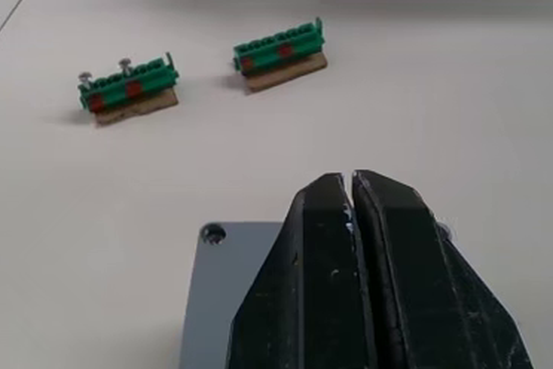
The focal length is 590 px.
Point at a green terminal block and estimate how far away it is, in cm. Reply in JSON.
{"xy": [263, 55], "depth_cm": 30.0}
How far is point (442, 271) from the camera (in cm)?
6.8
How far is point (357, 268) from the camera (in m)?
0.07
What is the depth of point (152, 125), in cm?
29.3
